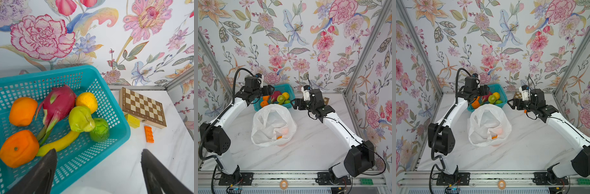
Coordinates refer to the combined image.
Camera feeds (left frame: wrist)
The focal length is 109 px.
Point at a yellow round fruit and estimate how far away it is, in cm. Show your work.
Location: (87, 101)
Edges: (78, 96), (97, 107)
Apparent span = sqrt((97 - 78)^2 + (107 - 96)^2) = 22 px
Real span ≈ 7.3 cm
Depth = focal length * real span / apparent span = 109 * 7.3 / 22 = 36.2 cm
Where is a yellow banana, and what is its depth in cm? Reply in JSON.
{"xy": [59, 142], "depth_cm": 30.3}
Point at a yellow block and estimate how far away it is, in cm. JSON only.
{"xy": [132, 121], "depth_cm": 44.5}
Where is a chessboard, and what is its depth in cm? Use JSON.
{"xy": [143, 107], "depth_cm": 50.5}
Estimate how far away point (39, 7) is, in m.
0.237
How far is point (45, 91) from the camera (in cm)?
34.6
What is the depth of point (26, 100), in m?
0.285
